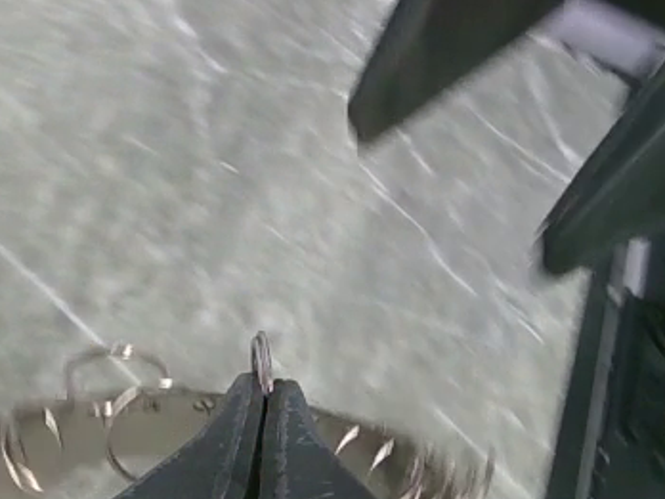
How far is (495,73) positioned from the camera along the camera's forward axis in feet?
2.15

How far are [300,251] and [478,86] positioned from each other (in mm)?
233

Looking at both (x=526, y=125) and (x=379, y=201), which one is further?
(x=526, y=125)

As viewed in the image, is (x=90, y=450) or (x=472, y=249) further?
(x=472, y=249)

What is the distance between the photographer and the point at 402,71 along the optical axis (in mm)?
166

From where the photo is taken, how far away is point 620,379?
537 millimetres

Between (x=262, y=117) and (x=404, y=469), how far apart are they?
0.28 m

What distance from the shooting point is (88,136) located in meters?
0.52

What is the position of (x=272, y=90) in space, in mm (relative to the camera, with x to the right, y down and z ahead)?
(-47, -121, 582)

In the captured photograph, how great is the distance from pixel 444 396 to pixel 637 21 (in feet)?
1.12

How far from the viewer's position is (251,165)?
1.787 feet

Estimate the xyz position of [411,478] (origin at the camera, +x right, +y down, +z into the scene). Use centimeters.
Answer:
(5.0, 14.4, 46.3)

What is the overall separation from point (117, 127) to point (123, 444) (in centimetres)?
22.5

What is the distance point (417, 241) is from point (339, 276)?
2.74 inches

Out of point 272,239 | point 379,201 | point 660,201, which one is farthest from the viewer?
point 379,201

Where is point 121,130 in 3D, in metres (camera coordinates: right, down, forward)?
(-0.150, -0.083, 0.530)

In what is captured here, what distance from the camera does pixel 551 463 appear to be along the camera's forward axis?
49.6 cm

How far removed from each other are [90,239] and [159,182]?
2.54 inches

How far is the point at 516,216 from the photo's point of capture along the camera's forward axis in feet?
1.92

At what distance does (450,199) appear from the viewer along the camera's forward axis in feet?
1.89

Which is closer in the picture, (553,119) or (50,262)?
(50,262)

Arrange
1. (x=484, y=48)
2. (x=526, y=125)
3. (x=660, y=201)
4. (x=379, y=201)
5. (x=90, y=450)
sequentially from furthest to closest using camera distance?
(x=526, y=125)
(x=379, y=201)
(x=90, y=450)
(x=484, y=48)
(x=660, y=201)

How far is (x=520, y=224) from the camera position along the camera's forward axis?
58.4 centimetres
